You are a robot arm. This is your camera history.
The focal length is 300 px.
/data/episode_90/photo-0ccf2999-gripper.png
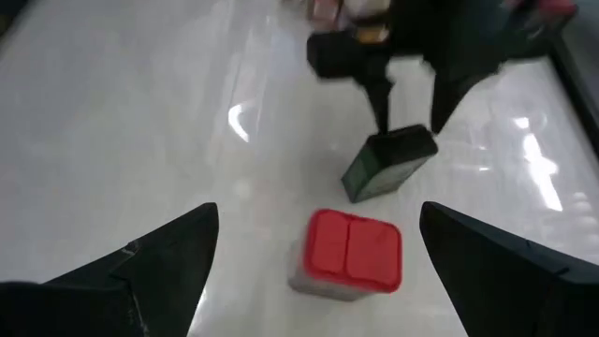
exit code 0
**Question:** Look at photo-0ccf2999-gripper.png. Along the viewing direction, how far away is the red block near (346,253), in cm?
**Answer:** 19.8 centimeters

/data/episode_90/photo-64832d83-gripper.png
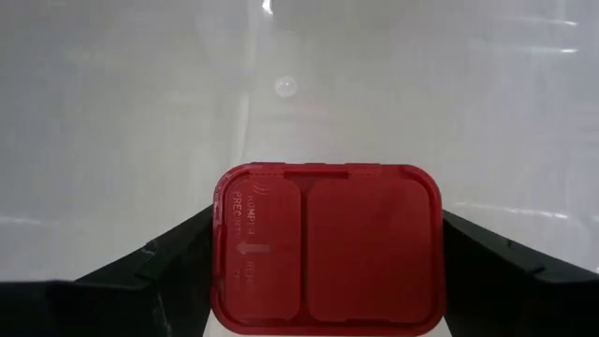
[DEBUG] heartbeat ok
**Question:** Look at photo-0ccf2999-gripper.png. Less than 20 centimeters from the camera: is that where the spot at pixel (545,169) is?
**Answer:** nope

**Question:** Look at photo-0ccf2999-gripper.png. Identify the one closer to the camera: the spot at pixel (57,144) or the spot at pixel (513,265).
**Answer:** the spot at pixel (513,265)

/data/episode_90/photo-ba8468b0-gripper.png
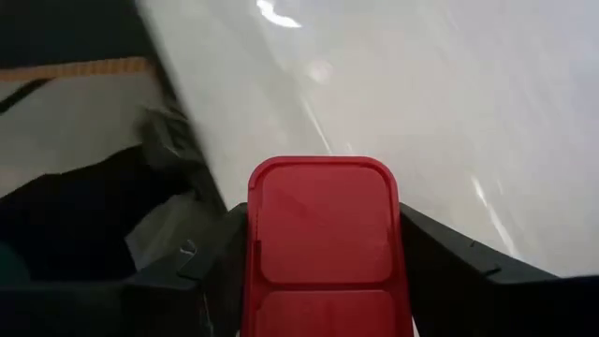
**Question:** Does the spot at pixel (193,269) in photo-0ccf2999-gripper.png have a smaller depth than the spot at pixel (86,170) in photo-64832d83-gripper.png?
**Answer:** yep

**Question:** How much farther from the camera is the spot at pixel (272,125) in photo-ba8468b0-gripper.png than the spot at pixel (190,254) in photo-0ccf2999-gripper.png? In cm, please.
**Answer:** 20.2 centimeters

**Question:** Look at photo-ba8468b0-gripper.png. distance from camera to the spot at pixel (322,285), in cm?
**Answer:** 8.2 centimeters

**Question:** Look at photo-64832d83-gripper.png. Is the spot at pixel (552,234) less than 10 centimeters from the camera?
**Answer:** nope

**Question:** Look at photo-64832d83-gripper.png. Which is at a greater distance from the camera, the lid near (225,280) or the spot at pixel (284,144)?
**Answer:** the spot at pixel (284,144)

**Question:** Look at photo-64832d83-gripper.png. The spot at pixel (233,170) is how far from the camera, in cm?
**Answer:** 8.7 centimeters

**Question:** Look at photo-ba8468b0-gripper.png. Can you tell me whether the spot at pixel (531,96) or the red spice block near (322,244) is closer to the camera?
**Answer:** the red spice block near (322,244)

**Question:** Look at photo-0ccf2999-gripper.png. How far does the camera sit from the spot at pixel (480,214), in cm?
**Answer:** 32.4 centimeters

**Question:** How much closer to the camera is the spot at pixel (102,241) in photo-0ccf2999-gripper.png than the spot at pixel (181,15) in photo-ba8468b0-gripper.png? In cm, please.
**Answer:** 7.3 centimeters

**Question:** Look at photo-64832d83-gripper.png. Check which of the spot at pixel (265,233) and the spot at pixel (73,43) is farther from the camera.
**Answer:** the spot at pixel (73,43)

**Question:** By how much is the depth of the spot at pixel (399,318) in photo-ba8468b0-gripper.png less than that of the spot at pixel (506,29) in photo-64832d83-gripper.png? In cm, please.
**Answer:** 17.9 centimeters

